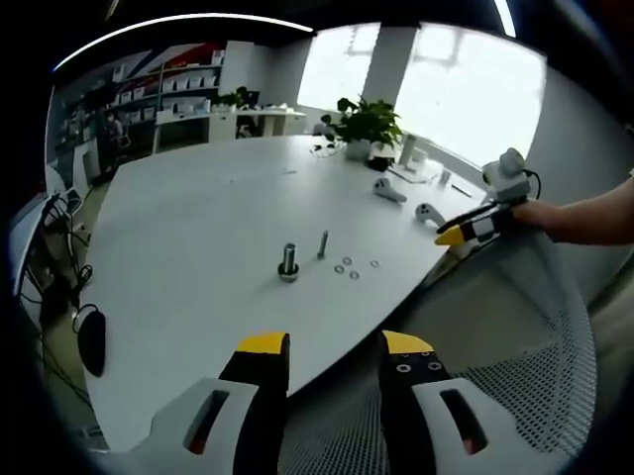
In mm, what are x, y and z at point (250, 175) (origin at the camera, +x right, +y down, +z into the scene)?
(-276, -226, 659)

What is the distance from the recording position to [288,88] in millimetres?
3789

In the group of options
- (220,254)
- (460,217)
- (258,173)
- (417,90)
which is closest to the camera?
(460,217)

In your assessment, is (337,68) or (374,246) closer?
(374,246)

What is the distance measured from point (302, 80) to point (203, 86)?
8.066ft

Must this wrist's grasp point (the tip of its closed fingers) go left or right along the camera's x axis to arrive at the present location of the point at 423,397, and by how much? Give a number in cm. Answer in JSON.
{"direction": "right", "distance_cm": 3.1}

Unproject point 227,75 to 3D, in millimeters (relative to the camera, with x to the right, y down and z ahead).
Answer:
(-2513, -4031, 3432)

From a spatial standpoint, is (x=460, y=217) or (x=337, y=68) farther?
(x=337, y=68)

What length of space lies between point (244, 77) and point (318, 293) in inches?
227.50

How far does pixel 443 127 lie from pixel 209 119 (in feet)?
10.137

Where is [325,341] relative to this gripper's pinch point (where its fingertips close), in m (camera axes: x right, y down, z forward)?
(-0.005, 0.093, 0.152)

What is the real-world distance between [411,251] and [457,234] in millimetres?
226

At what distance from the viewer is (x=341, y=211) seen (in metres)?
0.576

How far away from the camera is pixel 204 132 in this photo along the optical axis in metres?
2.713

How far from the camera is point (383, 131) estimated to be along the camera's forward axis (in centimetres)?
95.8

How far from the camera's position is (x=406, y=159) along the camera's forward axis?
118.5 centimetres

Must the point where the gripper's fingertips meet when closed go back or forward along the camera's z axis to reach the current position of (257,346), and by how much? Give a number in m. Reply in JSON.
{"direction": "back", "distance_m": 0.037}

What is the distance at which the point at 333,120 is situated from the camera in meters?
1.015

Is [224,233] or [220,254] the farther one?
[224,233]

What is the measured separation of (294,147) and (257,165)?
1.232 feet

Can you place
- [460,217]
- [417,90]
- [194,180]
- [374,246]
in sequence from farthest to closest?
[417,90] → [194,180] → [374,246] → [460,217]

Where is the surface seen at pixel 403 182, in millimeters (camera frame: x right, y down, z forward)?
(349, -282, 937)

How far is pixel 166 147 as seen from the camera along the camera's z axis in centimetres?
301.6

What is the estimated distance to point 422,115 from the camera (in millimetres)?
2164

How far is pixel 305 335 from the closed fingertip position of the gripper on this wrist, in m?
0.179

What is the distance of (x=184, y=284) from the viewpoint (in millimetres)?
289

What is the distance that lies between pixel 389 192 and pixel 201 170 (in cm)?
69.3
